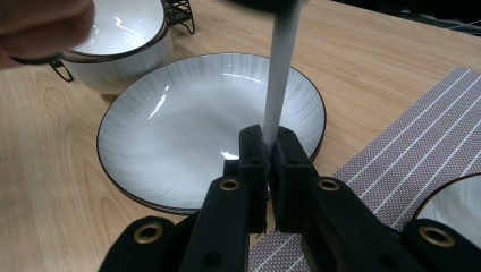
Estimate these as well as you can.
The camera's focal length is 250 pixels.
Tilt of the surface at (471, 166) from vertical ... 90 deg
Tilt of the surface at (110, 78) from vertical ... 13 deg
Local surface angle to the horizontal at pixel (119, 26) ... 18 deg
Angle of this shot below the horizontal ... 46 deg
